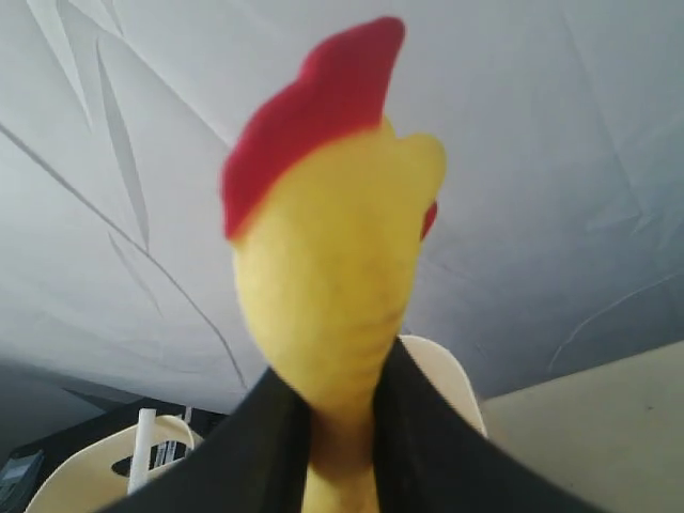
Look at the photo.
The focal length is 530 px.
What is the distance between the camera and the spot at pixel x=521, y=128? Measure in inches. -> Approx. 15.6 inches.
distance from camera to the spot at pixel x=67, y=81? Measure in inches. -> Approx. 14.7 inches.
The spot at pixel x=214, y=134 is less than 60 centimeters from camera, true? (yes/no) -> Yes.
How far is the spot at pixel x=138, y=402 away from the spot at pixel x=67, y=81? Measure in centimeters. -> Approx. 73.9 centimeters.
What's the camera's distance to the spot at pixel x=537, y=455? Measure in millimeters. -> Approx. 373 millimeters.
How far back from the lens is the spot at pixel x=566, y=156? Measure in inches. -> Approx. 16.2 inches.
